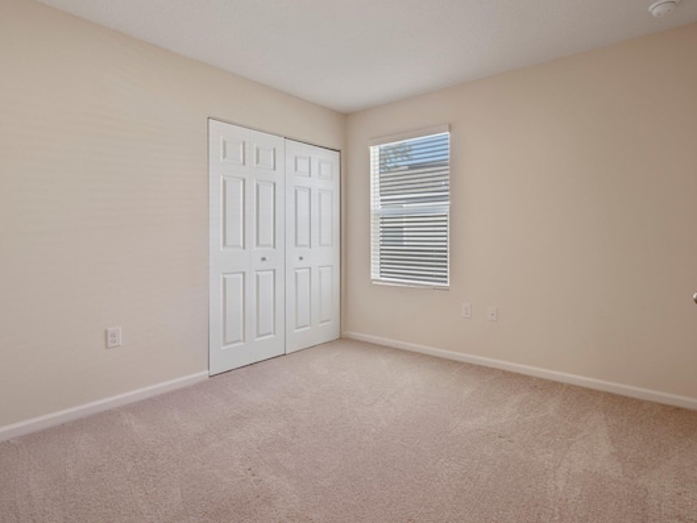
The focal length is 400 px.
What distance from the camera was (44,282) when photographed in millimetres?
2444

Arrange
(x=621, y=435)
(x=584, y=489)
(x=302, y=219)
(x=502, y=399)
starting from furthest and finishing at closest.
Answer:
(x=302, y=219) > (x=502, y=399) > (x=621, y=435) > (x=584, y=489)

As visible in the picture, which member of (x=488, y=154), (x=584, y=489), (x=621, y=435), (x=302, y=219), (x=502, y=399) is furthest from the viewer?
(x=302, y=219)

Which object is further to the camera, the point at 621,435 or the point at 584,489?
the point at 621,435

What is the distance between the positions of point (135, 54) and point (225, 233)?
1414 millimetres

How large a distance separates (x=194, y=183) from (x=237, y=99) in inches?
34.0

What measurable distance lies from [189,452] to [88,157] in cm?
192

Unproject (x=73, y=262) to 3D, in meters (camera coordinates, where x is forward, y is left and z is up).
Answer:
(2.55, 1.72, -0.01)

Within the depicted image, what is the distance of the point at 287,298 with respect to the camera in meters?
3.87

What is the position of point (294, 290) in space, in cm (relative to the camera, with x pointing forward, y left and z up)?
(393, 52, -28)

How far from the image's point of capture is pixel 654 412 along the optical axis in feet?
8.06

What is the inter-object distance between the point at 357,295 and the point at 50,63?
3.13 m

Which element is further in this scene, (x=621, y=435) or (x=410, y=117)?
(x=410, y=117)

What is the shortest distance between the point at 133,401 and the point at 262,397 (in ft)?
2.90

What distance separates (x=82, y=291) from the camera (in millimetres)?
2594

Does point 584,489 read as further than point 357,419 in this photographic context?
No

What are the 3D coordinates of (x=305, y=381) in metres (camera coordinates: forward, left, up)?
(3.14, 0.33, -0.94)

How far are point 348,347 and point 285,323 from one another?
717 mm

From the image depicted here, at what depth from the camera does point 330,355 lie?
383cm

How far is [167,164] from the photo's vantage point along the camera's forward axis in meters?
2.99

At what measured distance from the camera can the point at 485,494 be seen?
5.60 ft

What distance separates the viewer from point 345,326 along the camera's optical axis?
4.49 metres

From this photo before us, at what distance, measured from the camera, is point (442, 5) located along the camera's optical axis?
231cm
